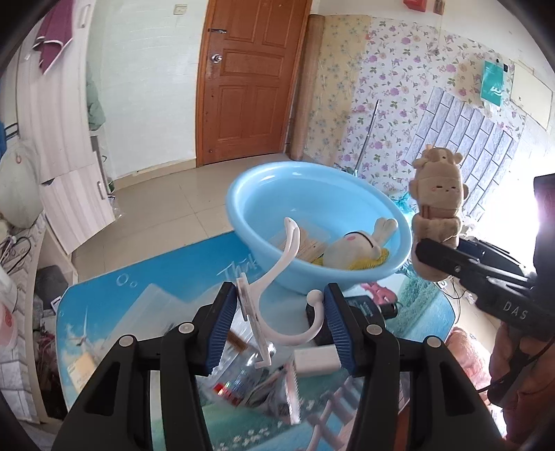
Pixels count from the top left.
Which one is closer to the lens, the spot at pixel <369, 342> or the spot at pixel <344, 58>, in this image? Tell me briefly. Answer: The spot at pixel <369, 342>.
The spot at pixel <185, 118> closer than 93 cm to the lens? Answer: no
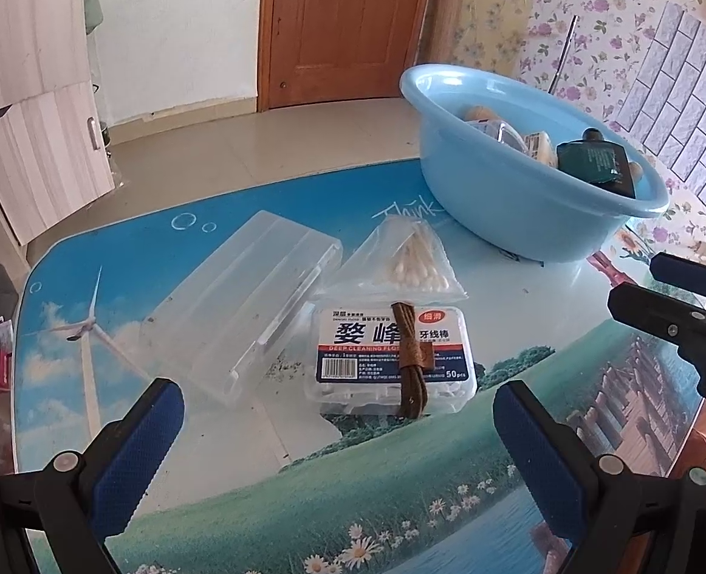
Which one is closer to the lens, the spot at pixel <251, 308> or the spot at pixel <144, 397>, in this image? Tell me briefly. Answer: The spot at pixel <144, 397>.
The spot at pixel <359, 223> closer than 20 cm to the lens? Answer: no
